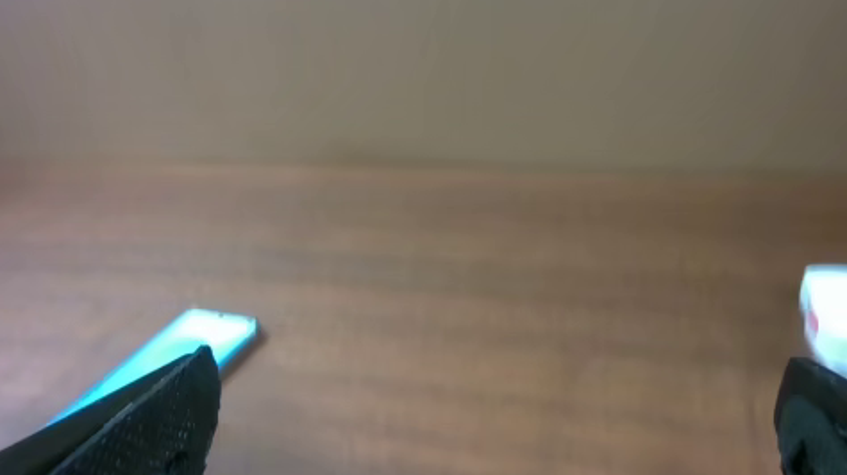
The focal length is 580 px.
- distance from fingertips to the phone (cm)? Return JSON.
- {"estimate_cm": 37.5}
